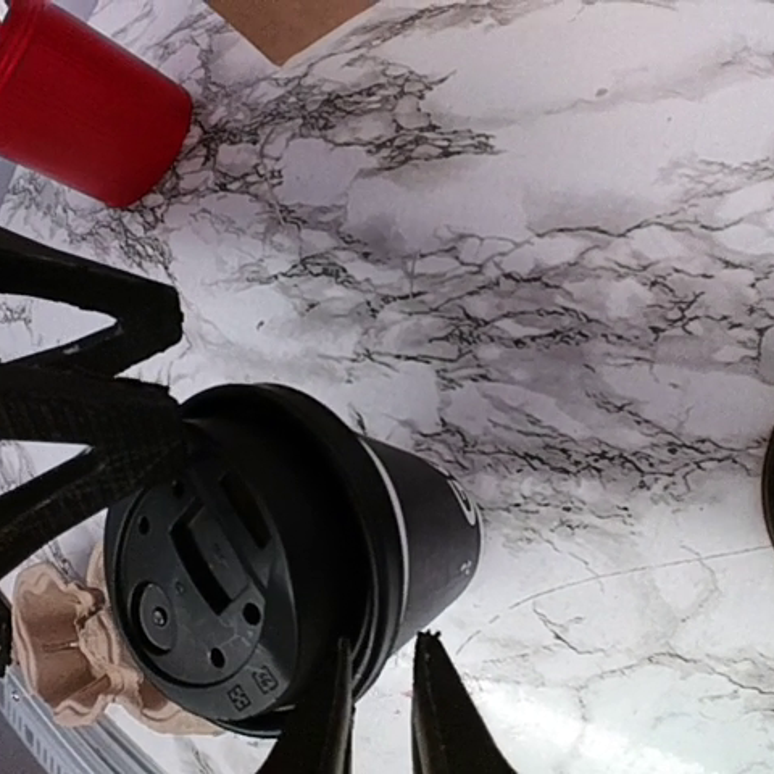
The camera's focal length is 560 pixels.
Would it be false to say the red cup located at (57, 100) is to the right of the black cup located at (303, 532) from the camera's view? -> yes
In a camera coordinate system whose z axis points into the scene, would the red cup located at (57, 100) sit at a higher z than the black cup located at (303, 532)? -> yes
A robot reported the black cup located at (303, 532) as the less distant object compared with the red cup located at (57, 100). Was that report accurate? -> yes
If the items were listed from top to bottom as they appear in the image, would the red cup located at (57, 100) come before the black cup located at (303, 532)? -> yes
Moving your eyes upward from the bottom of the picture, which do you hit first: the red cup located at (57, 100) or the black cup located at (303, 532)? -> the black cup
If the gripper sweeps from the far left of the camera view to the far right, does it pass the red cup located at (57, 100) before or after passing its current position? -> before
